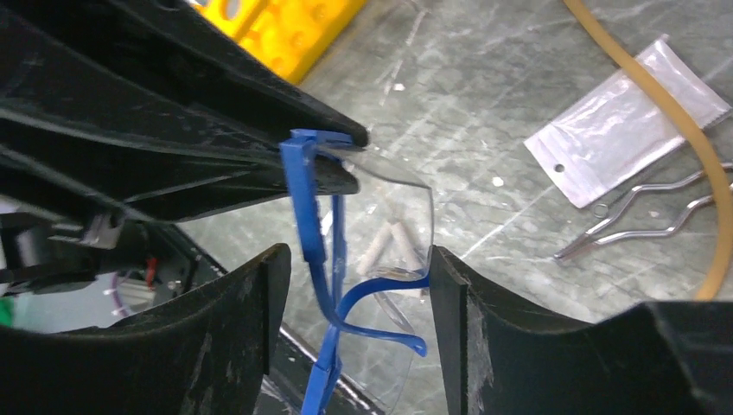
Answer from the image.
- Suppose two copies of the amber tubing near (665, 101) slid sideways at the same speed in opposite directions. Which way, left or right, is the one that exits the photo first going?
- Right.
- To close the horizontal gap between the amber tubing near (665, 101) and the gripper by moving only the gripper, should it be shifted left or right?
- Right.
